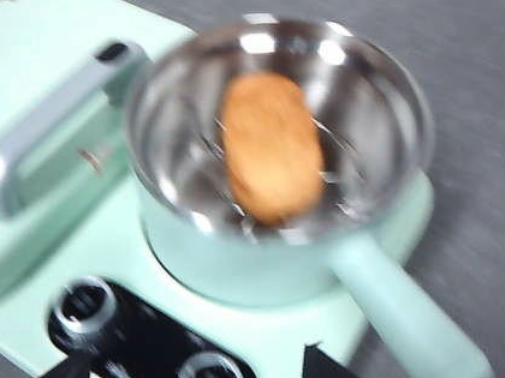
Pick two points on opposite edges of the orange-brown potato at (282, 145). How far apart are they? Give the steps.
Physical size ≈ 4.8 cm
Edges: (225, 155), (317, 139)
Size in pixels = √((317 − 225)² + (155 − 139)²) = 93 px
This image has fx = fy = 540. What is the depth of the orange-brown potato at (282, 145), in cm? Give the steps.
Depth = focal length × physical size / size in pixels = 540 × 4.8 / 93 = 27.9 cm
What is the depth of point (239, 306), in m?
0.314
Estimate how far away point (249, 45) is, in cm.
32.0
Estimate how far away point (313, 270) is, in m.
0.273
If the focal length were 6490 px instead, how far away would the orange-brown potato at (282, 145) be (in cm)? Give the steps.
Depth = focal length × physical size / size in pixels = 6490 × 4.8 / 93 = 335.0 cm
